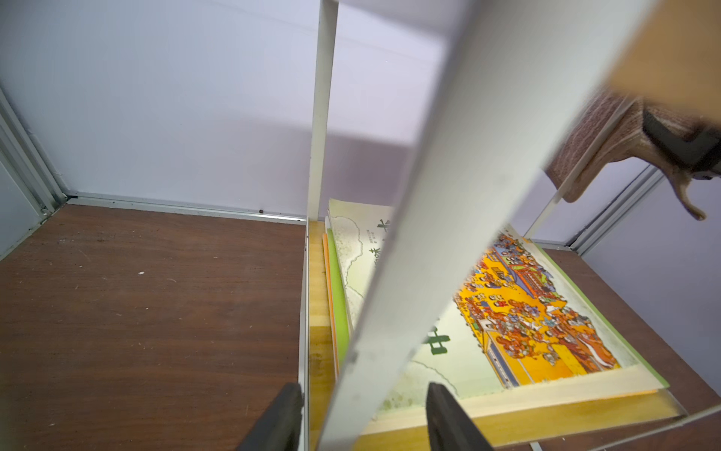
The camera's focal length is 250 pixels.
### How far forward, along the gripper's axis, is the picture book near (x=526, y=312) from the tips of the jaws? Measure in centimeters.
About 9.9 cm

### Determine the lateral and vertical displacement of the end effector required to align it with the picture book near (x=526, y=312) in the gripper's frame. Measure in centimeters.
13.9 cm right, 6.1 cm down

